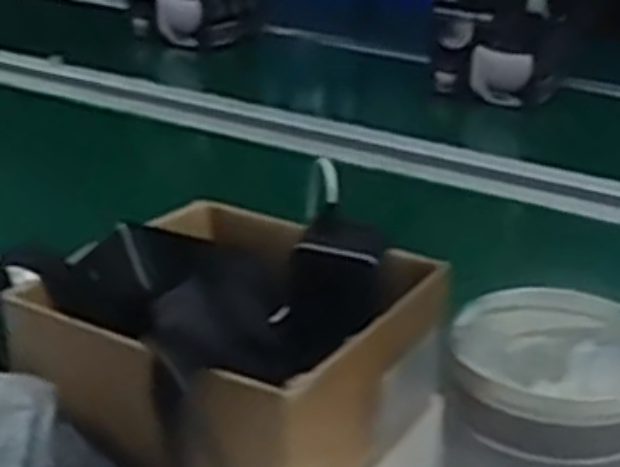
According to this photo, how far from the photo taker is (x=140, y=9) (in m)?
1.560

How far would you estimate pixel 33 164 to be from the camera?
154.6cm

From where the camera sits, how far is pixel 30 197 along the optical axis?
156.8cm

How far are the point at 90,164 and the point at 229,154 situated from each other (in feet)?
1.295

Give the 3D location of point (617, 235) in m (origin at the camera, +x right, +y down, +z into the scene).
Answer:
(0.325, 0.002, 1.012)

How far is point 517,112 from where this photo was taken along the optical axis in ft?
4.443

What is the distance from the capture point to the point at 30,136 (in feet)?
5.013

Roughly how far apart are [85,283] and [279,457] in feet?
0.579

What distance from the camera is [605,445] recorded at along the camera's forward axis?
1.707 ft

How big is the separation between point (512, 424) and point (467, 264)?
67.3 centimetres

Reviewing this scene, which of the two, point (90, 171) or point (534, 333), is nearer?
point (534, 333)

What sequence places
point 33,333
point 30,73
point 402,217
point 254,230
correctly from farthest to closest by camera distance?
1. point 30,73
2. point 402,217
3. point 254,230
4. point 33,333

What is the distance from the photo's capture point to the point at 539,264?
3.680ft

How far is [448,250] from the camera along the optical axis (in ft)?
3.902

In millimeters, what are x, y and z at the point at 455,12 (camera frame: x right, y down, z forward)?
(195, -296, 1311)

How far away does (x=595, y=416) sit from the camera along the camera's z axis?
20.06 inches

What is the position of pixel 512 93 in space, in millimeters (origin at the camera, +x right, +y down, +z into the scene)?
(278, -192, 1332)

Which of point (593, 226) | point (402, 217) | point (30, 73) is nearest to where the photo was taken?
point (593, 226)

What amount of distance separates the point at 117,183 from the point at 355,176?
0.536 m

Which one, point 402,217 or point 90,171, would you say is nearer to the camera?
point 402,217

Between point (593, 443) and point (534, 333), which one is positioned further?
point (534, 333)

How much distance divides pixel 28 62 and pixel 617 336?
107.7 cm

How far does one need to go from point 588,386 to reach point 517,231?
506 millimetres
